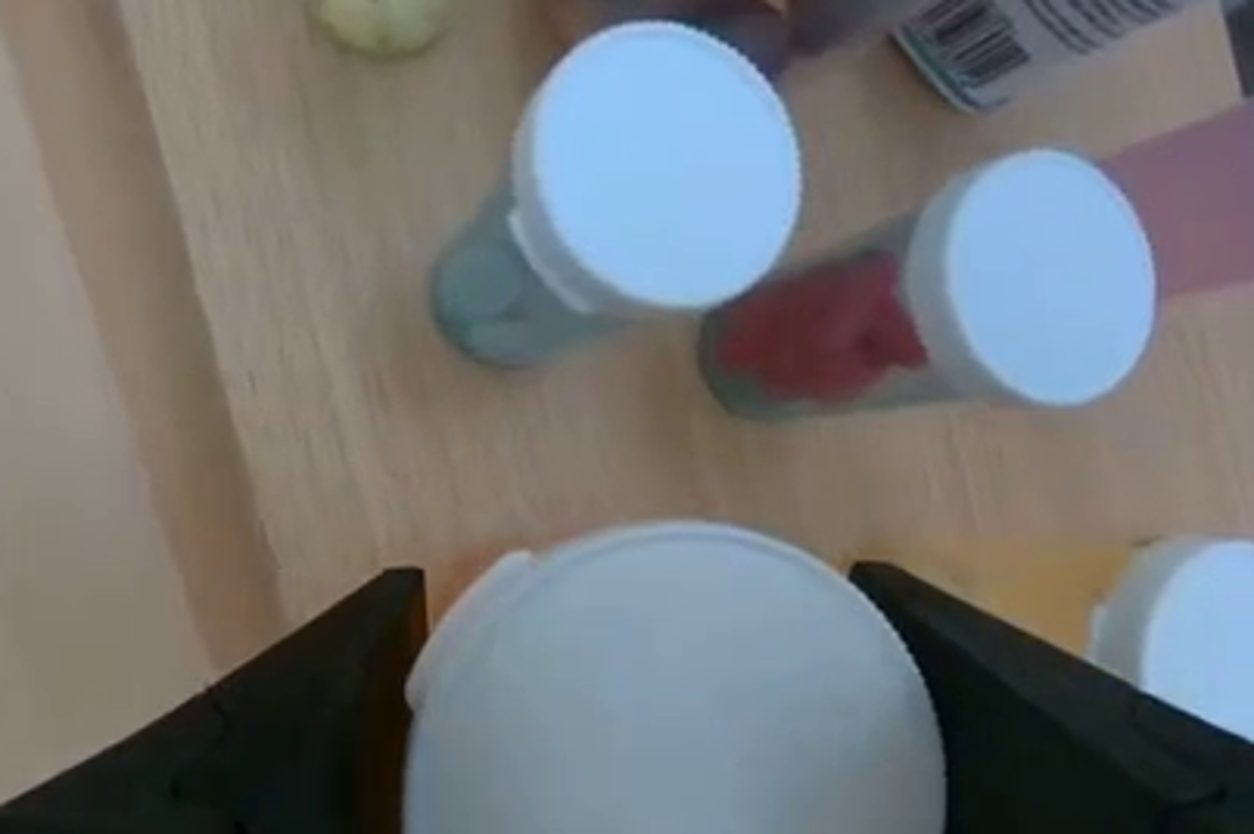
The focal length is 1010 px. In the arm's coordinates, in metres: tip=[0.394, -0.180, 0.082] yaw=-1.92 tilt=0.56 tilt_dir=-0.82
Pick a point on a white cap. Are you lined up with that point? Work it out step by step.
White cap: at (673, 823)
Spot straight below the gripper: (643, 607)
Error right in the picture ≈ -0.008 m, ignoring height (the point only appears right of the landing spot because of the viewpoint)
Error up in the picture ≈ -0.016 m
Picture right, in the arm's axes = (cos(yaw), sin(yaw)) = (cos(-1.92), sin(-1.92)) = (-0.342, -0.940)
Picture up, in the arm's axes = (-sin(yaw), cos(yaw)) = (0.940, -0.342)
Move = error right × picture right + error up × picture up = -0.008 × (-0.342, -0.940) + (-0.016) × (0.940, -0.342) = (-0.012, 0.013) m
New position = tip + move = (0.394, -0.180) + (-0.012, 0.013) = (0.382, -0.167) m
Length of the move = √((-0.012)² + 0.013²) = 0.018 m
Lined up (within 0.02 m)? 0.018 < 0.02, so yes
